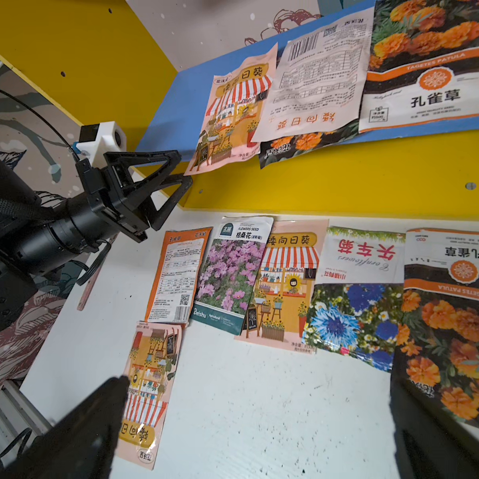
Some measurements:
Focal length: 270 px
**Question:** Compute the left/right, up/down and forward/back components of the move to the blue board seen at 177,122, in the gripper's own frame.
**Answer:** left by 5.0 inches, up by 1.9 inches, forward by 15.5 inches

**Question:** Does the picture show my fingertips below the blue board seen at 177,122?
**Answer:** yes

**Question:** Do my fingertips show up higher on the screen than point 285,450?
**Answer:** yes

